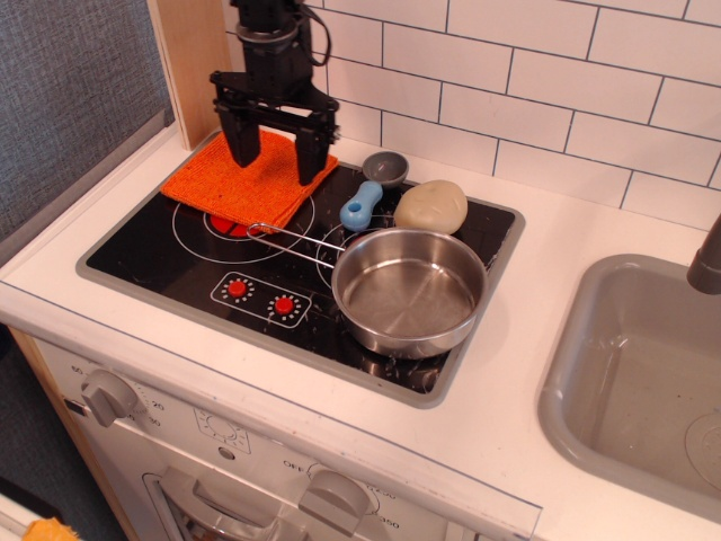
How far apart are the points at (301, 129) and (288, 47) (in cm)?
5.4
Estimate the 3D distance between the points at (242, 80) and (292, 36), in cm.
6.3
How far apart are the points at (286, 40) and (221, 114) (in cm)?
8.5
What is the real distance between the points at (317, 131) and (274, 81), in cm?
4.3
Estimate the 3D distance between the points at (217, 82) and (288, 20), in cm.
7.5
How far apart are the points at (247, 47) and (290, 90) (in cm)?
4.0
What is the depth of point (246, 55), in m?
0.454
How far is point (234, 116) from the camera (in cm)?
49.2
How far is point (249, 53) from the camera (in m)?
0.452
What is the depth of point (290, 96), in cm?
47.0
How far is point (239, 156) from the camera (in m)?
0.515
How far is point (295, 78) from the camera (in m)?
0.472
